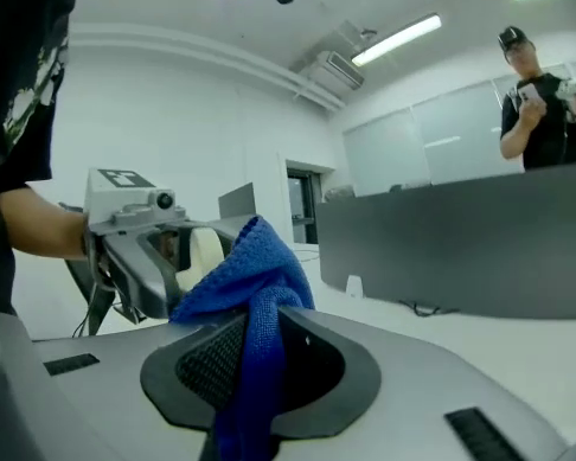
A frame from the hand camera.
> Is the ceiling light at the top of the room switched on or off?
The ceiling light is switched on.
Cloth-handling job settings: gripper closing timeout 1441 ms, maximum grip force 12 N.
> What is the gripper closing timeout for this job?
The gripper closing timeout is 1441 ms.
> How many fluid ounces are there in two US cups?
16 fluid ounces
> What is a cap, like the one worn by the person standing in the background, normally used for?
A cap is worn on the head, often to shade the eyes from light.
> Is the gap between the camera and the cloth at pixel (255, 309) smaller than 0.15m? (yes/no)
yes
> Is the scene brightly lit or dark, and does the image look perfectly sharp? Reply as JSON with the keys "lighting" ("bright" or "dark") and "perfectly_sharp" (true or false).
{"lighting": "bright", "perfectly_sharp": false}
> Between pixel (219, 140) and the cloth at pixel (255, 309), what's the distance in metres? A rough figure will do. Tell me briefly.
Straight-line distance, pixel (219, 140) to the cloth at pixel (255, 309): 2.0m.
